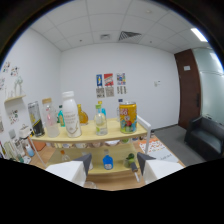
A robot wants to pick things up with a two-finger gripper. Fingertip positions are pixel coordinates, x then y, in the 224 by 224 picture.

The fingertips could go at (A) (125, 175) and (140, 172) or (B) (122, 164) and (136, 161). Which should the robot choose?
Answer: B

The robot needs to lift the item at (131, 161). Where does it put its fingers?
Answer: [[124, 167], [137, 162]]

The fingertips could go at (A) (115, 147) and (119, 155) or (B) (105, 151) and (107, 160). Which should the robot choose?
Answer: B

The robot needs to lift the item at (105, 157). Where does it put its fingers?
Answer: [[102, 157], [111, 156]]

